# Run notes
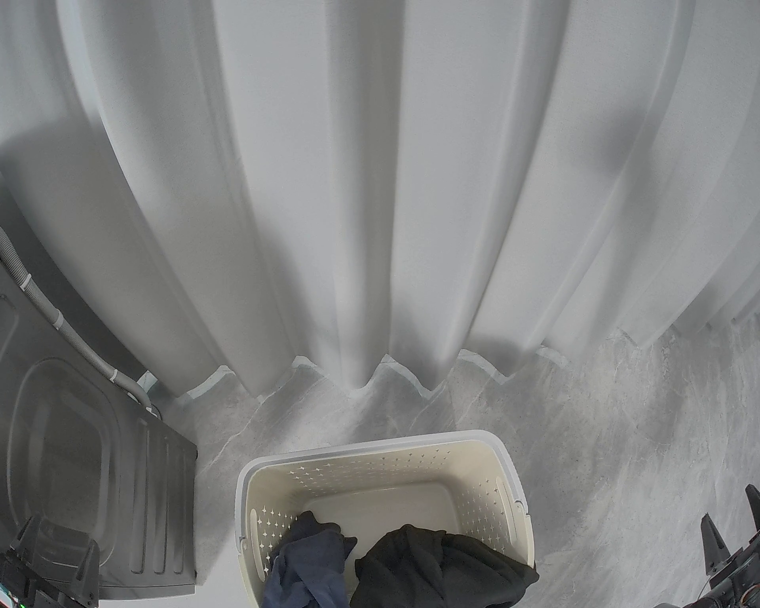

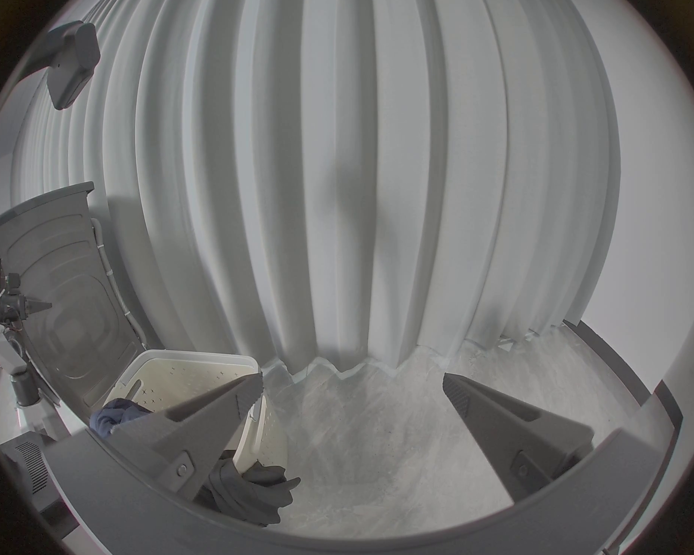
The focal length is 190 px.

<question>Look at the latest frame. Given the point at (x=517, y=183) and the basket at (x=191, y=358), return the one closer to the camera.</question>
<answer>basket at (x=191, y=358)</answer>
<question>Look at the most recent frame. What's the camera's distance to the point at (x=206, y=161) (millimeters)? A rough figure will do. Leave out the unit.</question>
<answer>399</answer>
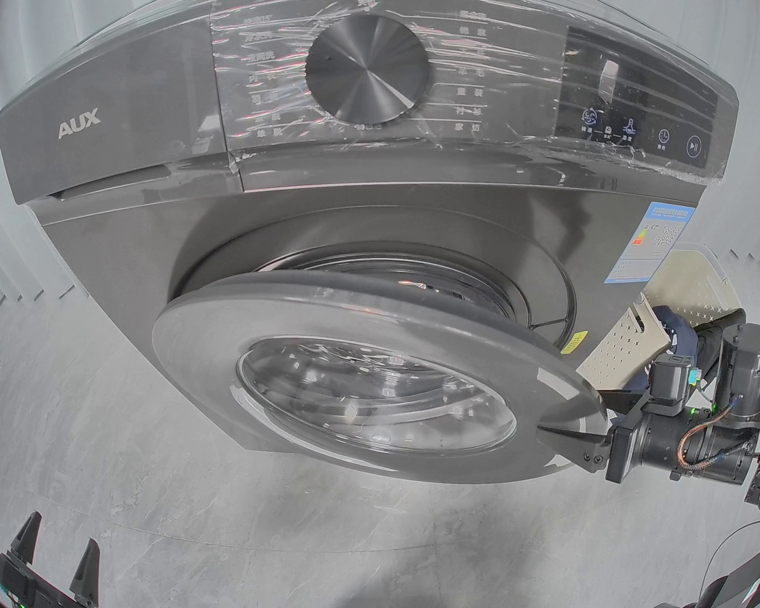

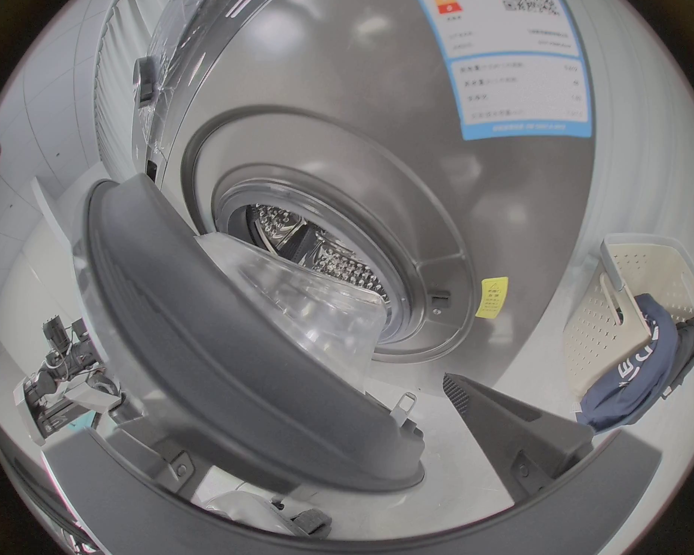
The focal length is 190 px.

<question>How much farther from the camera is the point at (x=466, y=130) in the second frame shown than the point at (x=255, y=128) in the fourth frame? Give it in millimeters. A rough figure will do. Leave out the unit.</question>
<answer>309</answer>
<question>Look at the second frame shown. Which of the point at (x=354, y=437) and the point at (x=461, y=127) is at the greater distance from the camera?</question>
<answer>point at (x=354, y=437)</answer>
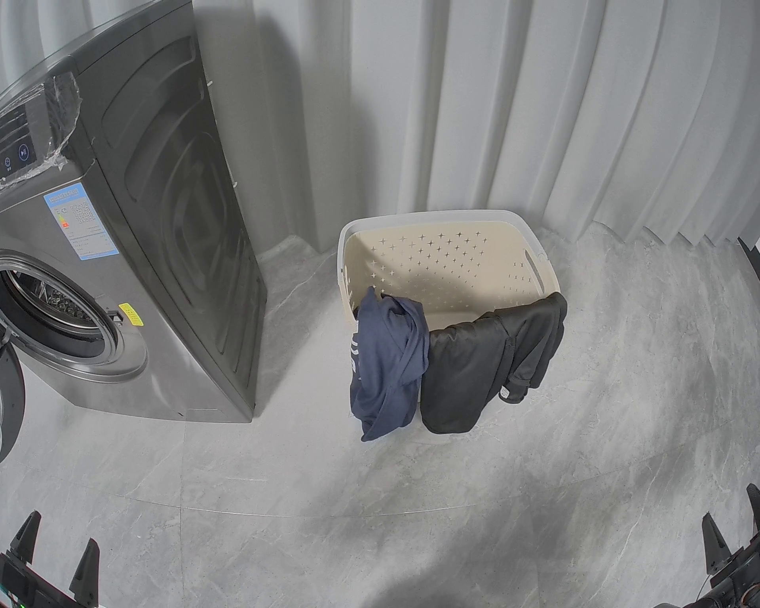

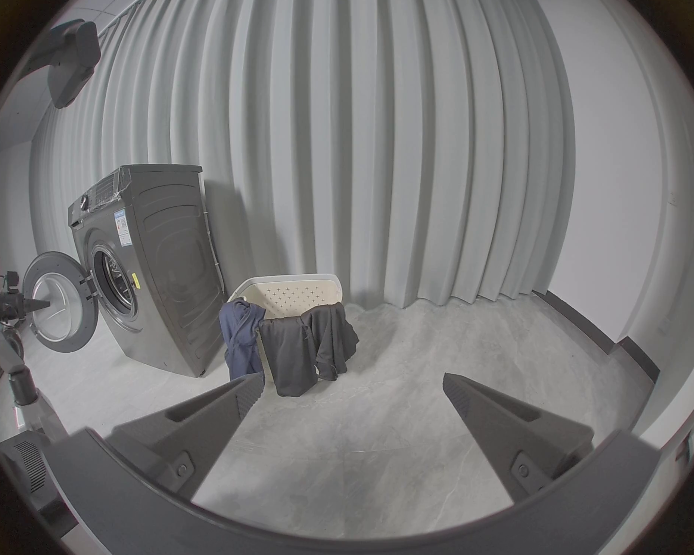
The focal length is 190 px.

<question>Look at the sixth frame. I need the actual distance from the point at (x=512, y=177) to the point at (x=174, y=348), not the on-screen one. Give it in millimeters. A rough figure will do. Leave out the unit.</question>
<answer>1827</answer>
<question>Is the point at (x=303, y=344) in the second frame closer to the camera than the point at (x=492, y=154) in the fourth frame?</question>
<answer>no</answer>
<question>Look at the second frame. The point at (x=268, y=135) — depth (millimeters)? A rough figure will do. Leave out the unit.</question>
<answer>389</answer>
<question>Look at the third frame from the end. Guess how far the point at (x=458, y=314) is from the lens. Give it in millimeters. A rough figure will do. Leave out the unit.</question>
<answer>172</answer>
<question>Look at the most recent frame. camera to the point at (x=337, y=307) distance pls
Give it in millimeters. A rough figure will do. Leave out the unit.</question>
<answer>558</answer>
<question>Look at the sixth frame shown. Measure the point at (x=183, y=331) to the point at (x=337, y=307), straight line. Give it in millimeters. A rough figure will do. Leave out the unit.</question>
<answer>619</answer>
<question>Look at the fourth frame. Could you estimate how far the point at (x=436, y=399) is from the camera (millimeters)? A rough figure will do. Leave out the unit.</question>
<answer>465</answer>
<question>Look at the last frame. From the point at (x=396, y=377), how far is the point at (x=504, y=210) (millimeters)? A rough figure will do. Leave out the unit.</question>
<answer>1101</answer>
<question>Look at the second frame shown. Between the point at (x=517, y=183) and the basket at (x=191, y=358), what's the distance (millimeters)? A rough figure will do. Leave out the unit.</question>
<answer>1090</answer>
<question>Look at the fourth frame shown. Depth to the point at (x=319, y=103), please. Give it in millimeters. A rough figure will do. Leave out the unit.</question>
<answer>85</answer>
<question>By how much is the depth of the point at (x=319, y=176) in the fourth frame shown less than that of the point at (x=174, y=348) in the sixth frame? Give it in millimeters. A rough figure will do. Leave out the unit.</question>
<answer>429</answer>
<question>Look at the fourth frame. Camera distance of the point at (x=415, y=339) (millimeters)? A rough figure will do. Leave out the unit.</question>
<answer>252</answer>
